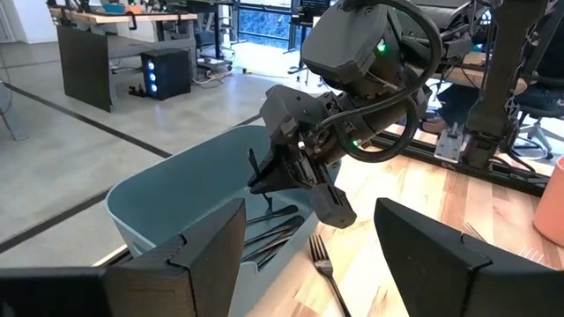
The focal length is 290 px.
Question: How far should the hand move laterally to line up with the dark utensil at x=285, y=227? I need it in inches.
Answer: 0.4 left

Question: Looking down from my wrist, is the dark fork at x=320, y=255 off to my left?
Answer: No.

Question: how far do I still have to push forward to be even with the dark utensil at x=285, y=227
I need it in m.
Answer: 0.277

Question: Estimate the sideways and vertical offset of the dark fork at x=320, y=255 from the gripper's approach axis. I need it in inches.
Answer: 1.5 right, 8.0 down

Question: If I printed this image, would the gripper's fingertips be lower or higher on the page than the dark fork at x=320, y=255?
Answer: Higher.

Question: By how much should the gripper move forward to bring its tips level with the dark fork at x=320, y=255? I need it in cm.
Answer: 23.0

